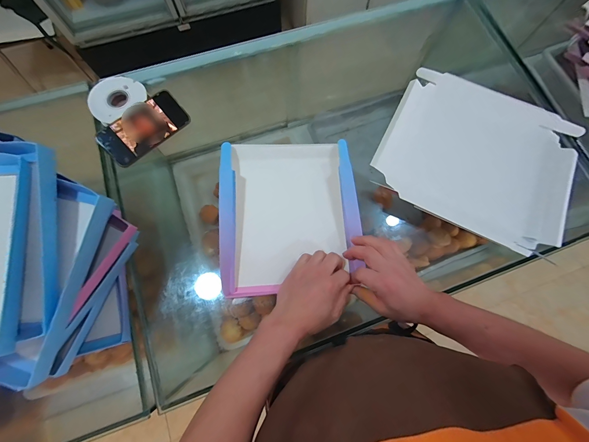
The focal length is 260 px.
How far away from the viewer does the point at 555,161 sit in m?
0.52

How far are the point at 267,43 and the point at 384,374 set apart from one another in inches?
25.82

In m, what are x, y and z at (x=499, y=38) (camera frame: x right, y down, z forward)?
(0.477, -0.424, 0.609)

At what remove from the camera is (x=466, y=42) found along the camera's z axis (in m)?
0.70

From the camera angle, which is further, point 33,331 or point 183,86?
point 183,86

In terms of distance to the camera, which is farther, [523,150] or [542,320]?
[542,320]

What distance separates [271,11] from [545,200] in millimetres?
1734

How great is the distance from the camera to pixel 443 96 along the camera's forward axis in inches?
21.12

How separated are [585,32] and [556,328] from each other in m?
1.54

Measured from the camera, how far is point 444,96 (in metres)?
0.53

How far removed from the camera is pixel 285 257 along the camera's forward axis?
0.49 meters

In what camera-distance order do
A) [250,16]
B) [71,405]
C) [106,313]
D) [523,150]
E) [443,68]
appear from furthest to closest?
[250,16] → [443,68] → [71,405] → [523,150] → [106,313]

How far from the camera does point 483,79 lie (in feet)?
2.34

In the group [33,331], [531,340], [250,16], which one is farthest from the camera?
[250,16]

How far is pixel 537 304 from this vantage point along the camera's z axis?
1.45 meters

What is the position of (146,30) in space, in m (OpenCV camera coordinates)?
(-0.818, -1.053, 1.444)

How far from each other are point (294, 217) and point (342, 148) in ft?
0.52

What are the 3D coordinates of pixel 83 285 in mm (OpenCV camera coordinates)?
(-265, 80, 329)

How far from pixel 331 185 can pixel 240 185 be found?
17.0 centimetres

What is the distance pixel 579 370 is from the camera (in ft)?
1.04

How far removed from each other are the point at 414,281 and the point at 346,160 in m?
0.24

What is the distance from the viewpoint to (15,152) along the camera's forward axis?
31.5 cm

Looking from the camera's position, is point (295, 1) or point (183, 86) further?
point (295, 1)
